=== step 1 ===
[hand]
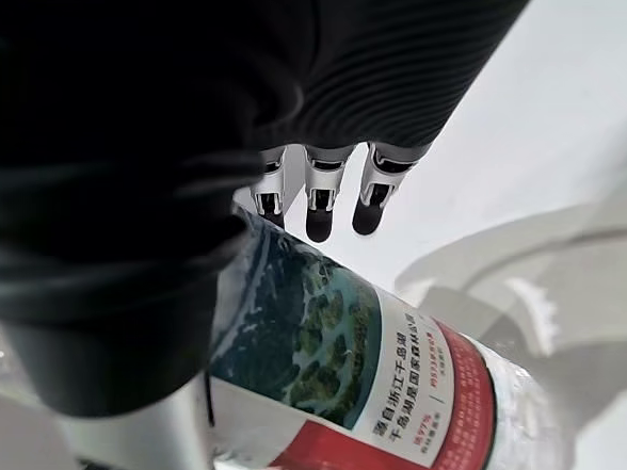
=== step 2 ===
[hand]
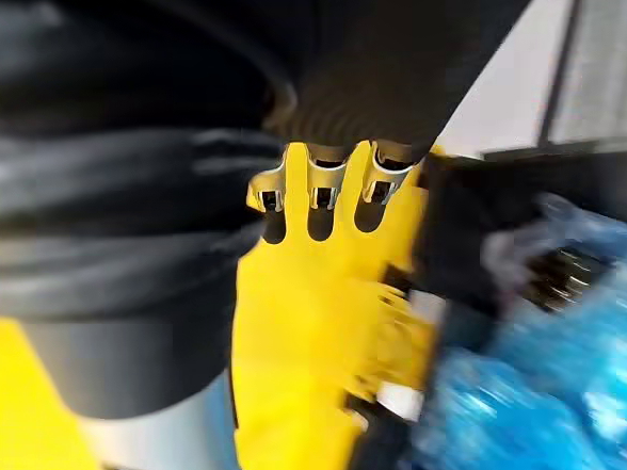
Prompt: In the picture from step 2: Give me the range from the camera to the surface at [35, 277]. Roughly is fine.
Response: Depth: 4 centimetres.

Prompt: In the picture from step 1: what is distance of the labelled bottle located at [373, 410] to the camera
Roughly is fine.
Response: 9 centimetres.

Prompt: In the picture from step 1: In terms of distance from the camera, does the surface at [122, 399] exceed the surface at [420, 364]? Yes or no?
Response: no

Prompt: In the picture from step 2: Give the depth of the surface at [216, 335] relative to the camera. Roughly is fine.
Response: Close to 6 centimetres.

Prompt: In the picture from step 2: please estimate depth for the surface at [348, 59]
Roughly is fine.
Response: Estimated at 6 centimetres.

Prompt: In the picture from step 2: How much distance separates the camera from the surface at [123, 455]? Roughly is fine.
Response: Its depth is about 5 centimetres.

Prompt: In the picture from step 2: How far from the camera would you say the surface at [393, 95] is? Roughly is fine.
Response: Roughly 7 centimetres from the viewpoint.

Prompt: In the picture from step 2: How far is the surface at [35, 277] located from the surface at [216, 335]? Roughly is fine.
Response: 3 centimetres

